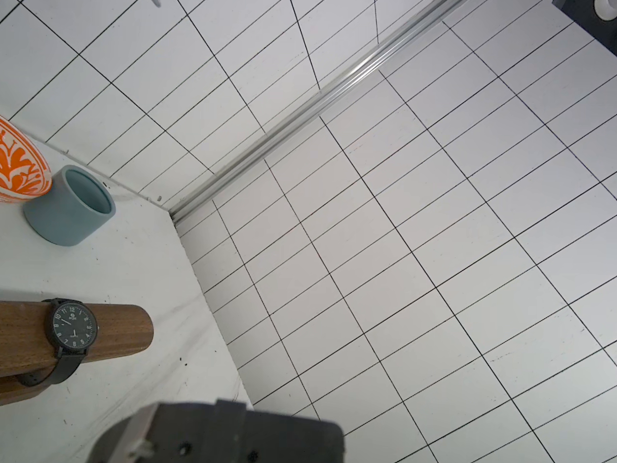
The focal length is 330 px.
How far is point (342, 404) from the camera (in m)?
0.680
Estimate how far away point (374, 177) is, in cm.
74.2
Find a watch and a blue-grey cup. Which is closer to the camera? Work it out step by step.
Watch: pixel (69, 318), depth ≈ 27.5 cm
Blue-grey cup: pixel (76, 207), depth ≈ 40.0 cm
Depths: 27.5 < 40.0
Closer to the camera: watch
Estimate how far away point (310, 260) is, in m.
0.754
